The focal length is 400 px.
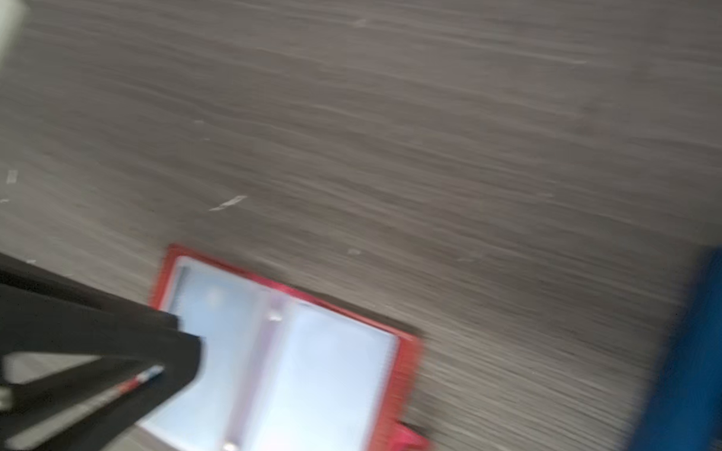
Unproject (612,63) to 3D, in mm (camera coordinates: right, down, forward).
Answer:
(115, -69, 212)

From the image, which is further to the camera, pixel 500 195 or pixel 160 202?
pixel 160 202

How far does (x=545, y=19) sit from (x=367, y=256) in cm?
14.1

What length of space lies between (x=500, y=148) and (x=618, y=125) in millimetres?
50

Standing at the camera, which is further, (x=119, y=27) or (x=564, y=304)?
(x=119, y=27)

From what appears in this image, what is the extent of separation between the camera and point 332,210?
22.2 centimetres

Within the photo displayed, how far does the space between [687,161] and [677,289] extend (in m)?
0.05

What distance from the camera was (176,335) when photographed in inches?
5.11

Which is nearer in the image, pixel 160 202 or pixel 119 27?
pixel 160 202

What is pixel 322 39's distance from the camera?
0.809 feet

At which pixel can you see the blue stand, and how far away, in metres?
(719, 375), 0.166 metres

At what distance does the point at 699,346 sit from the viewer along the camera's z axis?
174 millimetres

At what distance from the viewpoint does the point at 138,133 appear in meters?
0.26

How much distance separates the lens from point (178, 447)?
203mm

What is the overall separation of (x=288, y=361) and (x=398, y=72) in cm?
15.8

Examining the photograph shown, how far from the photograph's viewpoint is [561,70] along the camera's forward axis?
0.22 meters

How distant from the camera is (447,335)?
0.648 ft

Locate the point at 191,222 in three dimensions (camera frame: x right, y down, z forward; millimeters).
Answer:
(-107, -1, 238)
